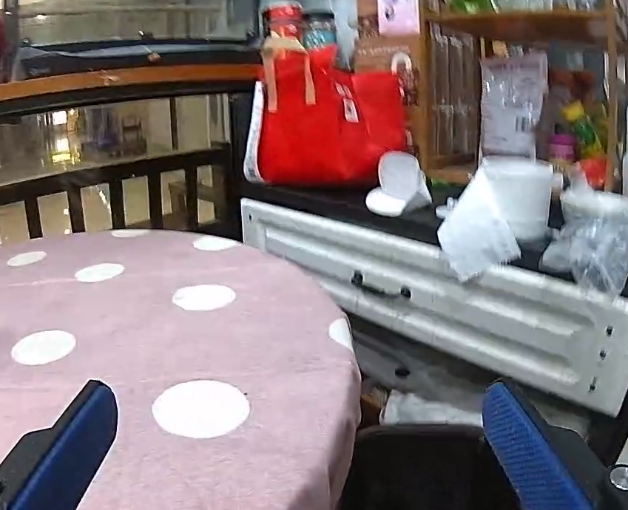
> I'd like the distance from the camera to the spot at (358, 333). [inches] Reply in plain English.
The camera is separated from the spot at (358, 333) by 37.3 in.
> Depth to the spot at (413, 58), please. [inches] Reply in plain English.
In this image, the depth of the spot at (413, 58) is roughly 33.8 in.
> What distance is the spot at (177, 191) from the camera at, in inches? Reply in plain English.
From where the picture was taken, the spot at (177, 191) is about 59.6 in away.
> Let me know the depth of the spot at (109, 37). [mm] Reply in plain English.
Along the camera's viewing axis, the spot at (109, 37) is 803 mm out.
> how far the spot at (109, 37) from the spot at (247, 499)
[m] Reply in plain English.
Measured point to point, the spot at (109, 37) and the spot at (247, 499) are 0.912 m apart.
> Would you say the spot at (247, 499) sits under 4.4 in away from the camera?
No
